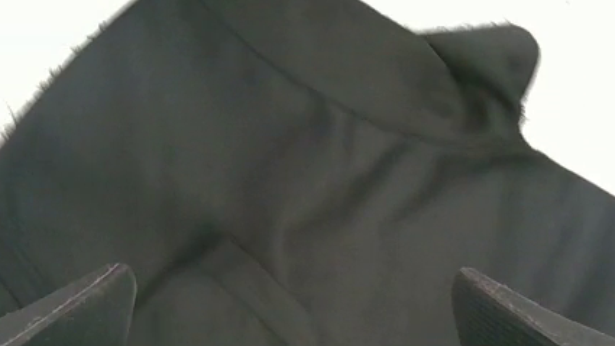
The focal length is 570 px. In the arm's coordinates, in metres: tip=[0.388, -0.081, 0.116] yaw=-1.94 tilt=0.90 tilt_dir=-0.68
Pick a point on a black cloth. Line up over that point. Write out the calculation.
Black cloth: at (294, 162)
Where the gripper would land: (209, 244)
Offset right in the image ~ 0.037 m
Offset up in the image ~ 0.035 m
Image right, in the arm's axes = (cos(yaw), sin(yaw)) = (cos(-1.94), sin(-1.94)) = (-0.361, -0.933)
Image up, in the arm's axes = (-sin(yaw), cos(yaw)) = (0.933, -0.361)
Move = offset right * image right + offset up * image up = 0.037 * (-0.361, -0.933) + 0.035 * (0.933, -0.361) = (0.019, -0.047) m
Target = tip + move = (0.388, -0.081) + (0.019, -0.047) = (0.407, -0.128) m
Distance to move = sqrt(0.019**2 + (-0.047)**2) = 0.051 m
Already lined up (within 0.02 m)? 0.051 >= 0.02, so no
